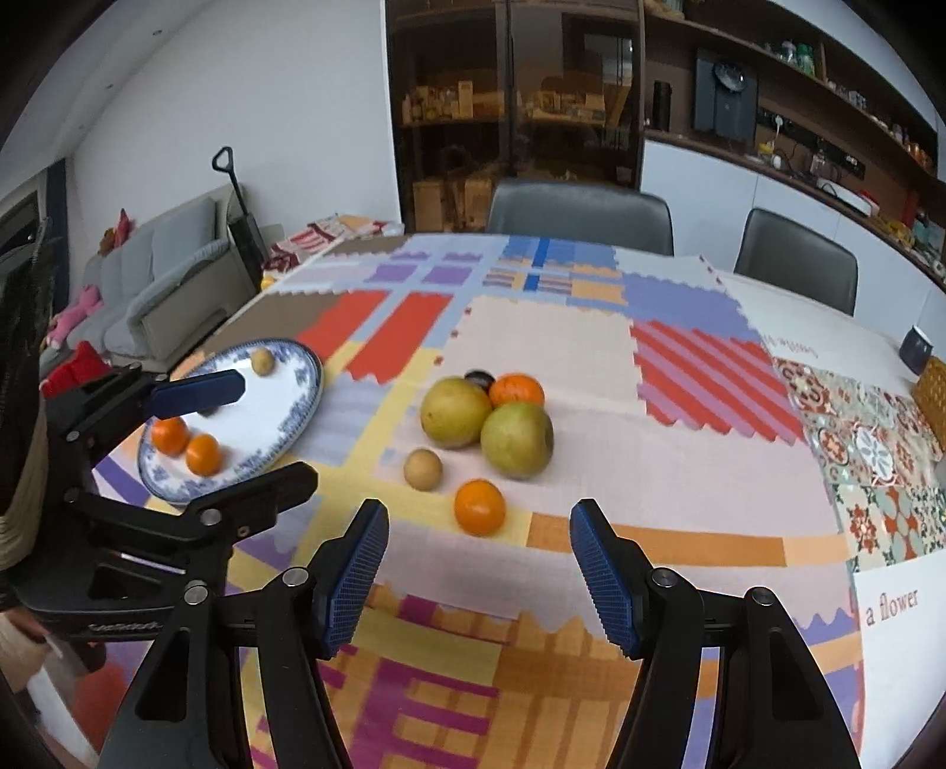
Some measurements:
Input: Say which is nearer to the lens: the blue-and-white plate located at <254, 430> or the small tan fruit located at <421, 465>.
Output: small tan fruit
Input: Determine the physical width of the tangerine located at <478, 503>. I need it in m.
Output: 0.03
